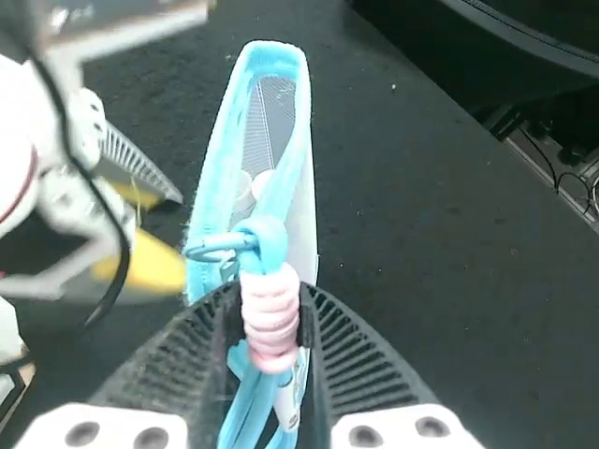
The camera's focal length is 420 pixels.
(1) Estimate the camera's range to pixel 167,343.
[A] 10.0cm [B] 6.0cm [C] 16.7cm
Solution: [A] 10.0cm
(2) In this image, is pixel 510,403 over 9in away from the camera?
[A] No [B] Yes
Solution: [B] Yes
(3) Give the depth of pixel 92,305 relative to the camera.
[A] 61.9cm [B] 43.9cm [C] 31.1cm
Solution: [C] 31.1cm
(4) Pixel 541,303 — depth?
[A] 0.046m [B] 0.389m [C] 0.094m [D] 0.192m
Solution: [B] 0.389m
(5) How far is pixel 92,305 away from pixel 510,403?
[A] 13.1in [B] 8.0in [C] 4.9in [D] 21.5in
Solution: [A] 13.1in
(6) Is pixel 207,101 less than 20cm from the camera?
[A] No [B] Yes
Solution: [A] No
